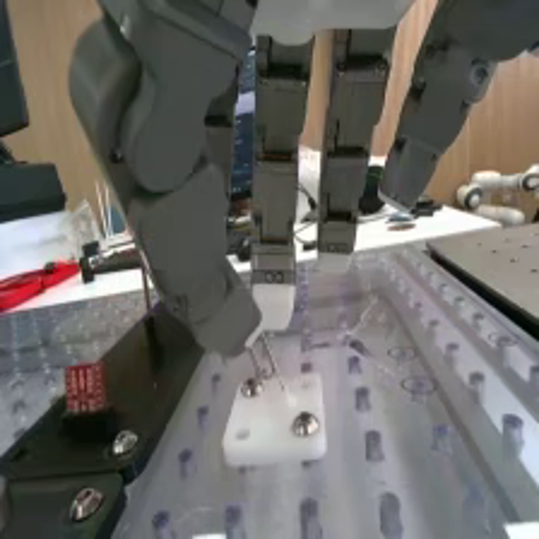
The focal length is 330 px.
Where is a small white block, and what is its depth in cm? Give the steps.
Location: (258, 429)
Endpoints: (227, 425), (323, 415)
Size in the image = sqrt((323 - 227)^2 + (425 - 415)^2) = 97 px
Real size ≈ 3.9 cm
Distance from the camera = focal length * real size / size in the image = 330 * 3.9 / 97 = 13.3 cm
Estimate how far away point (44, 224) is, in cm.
119.9
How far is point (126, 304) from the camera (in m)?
0.34
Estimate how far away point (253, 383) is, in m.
0.15
